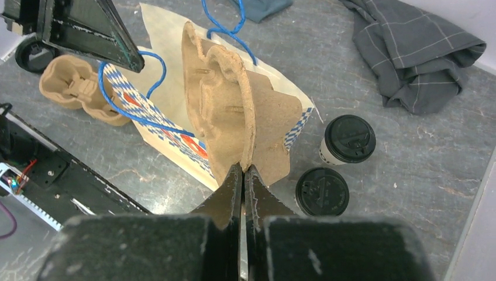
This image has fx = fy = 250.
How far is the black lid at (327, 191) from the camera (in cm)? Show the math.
Actual size: about 8.7 cm
Endpoints: (296, 191), (348, 191)
Apparent size = 348 - 296 = 52 px
Depth = focal length * actual size / apparent size = 250 * 8.7 / 52 = 41.8 cm
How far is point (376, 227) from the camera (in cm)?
3.3
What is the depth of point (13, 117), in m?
0.59
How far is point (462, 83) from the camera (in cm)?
53.4
